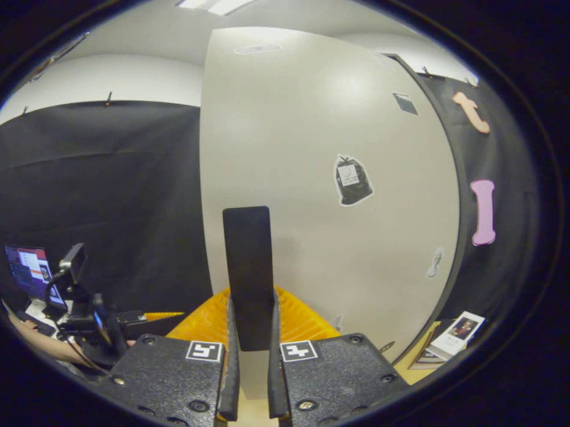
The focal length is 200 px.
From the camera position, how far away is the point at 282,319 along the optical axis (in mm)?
95

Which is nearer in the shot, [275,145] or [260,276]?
[260,276]

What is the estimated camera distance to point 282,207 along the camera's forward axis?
160 millimetres

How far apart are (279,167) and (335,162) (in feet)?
0.16

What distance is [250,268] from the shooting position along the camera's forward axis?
11.9cm

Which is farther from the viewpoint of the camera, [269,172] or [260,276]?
[269,172]

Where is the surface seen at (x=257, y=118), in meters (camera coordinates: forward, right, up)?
(0.164, -0.022, 0.106)

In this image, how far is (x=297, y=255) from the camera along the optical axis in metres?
0.16

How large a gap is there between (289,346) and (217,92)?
25.3 cm

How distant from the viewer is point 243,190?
0.16m

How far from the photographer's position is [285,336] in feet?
0.26

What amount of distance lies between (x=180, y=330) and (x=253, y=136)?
180mm

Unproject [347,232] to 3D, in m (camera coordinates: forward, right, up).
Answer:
(0.155, 0.054, -0.018)

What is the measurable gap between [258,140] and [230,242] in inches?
4.28

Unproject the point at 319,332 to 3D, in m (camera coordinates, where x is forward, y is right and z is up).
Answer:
(0.080, 0.021, -0.069)

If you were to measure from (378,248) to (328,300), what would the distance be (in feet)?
0.22

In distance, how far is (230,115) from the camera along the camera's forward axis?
0.531ft

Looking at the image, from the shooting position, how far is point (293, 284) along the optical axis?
15.7 cm

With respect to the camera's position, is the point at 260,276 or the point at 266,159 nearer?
the point at 260,276

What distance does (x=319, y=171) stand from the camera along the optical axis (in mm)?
160

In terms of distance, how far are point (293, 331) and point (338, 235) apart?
9.6 cm
